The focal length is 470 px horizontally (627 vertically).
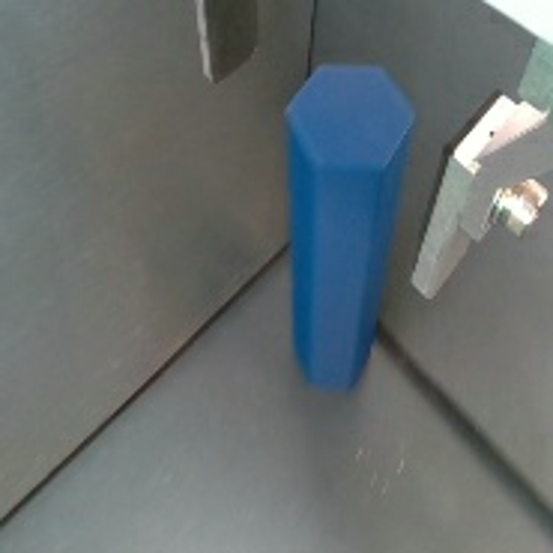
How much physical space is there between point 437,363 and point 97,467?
8.17 inches

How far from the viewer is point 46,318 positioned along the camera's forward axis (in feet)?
0.872

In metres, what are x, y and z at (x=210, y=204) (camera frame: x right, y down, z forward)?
(-0.043, -0.035, 0.305)

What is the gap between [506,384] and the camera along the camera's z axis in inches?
10.23

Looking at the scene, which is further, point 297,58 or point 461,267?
point 297,58

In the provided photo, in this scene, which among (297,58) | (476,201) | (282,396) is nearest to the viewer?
(476,201)

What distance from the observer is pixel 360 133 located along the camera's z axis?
0.178m

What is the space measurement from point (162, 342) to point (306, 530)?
0.394 feet

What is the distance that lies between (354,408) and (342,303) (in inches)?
3.11

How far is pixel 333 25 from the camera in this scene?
323 mm

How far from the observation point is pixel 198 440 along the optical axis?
28.5 centimetres

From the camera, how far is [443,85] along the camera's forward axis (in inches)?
10.96

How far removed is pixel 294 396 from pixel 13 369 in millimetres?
160

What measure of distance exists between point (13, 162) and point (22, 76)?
3.6cm

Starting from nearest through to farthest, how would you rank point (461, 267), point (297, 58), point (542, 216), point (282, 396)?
point (542, 216) → point (461, 267) → point (282, 396) → point (297, 58)

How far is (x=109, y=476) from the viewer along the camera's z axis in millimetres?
279

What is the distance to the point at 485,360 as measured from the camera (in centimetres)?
26.6

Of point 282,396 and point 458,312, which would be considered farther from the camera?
point 282,396

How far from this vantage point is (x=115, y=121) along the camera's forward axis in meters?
0.274

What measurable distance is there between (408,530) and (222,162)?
19.9 cm

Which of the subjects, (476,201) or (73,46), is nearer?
(476,201)

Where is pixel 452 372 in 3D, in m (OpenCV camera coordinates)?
(0.104, 0.042, 0.276)

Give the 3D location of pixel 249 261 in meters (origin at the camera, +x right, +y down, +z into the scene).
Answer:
(-0.018, -0.008, 0.322)
